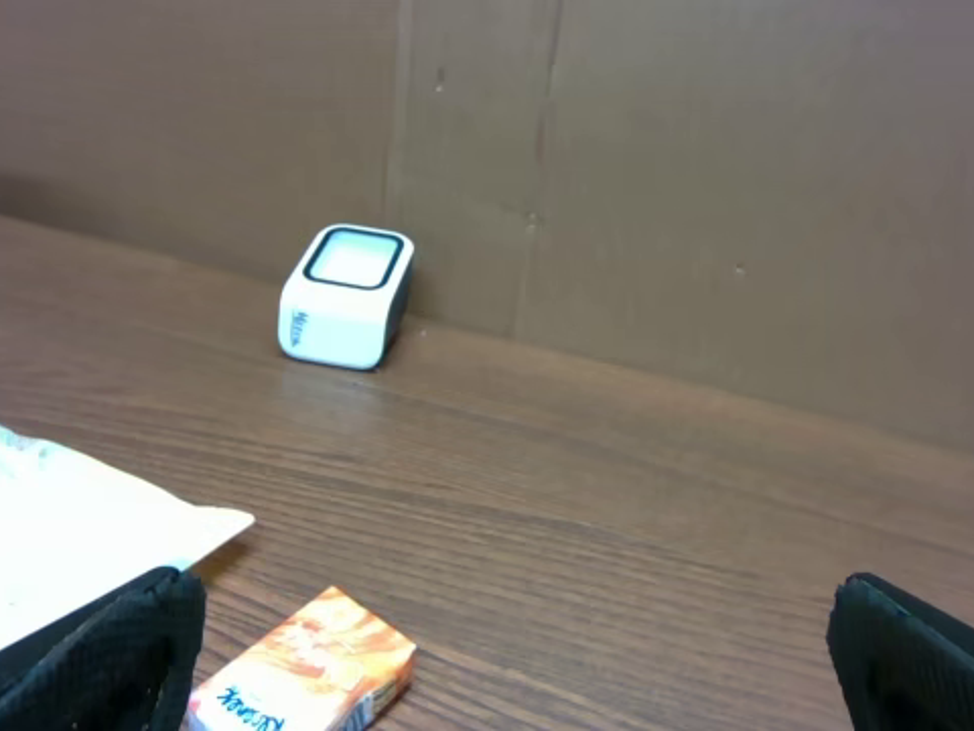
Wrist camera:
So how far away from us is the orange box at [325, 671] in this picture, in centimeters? 25.8 centimetres
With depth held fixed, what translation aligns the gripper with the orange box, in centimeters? 7.7 centimetres to the left and 14.7 centimetres down
